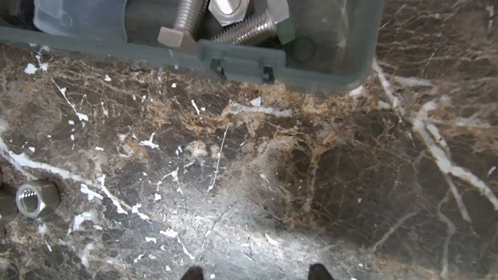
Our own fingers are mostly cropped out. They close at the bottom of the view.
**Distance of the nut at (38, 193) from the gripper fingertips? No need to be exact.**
17 centimetres away.

